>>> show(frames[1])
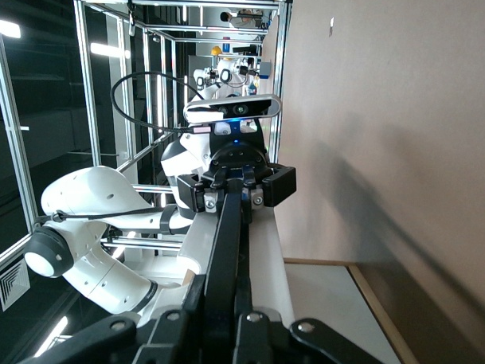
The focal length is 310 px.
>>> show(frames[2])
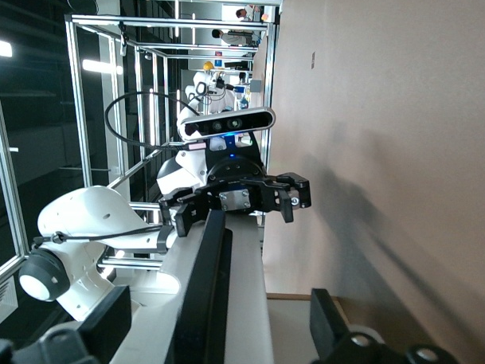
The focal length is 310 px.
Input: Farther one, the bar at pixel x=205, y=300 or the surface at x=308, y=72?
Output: surface at x=308, y=72
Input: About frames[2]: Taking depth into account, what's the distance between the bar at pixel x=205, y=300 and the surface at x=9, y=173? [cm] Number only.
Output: 162.2
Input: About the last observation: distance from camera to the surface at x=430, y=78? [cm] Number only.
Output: 21.9
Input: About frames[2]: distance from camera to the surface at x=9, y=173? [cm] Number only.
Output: 139.6
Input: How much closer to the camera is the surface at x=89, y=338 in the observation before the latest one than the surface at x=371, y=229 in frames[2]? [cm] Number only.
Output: 20.1
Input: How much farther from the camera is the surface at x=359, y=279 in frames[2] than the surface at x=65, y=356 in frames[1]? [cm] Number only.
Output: 23.6
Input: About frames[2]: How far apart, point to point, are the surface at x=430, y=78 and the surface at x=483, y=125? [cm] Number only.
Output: 6.6
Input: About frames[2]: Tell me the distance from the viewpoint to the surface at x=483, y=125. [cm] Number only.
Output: 17.0
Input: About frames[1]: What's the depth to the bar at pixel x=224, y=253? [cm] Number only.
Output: 16.5
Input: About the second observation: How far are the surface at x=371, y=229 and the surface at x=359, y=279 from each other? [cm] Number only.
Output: 6.3
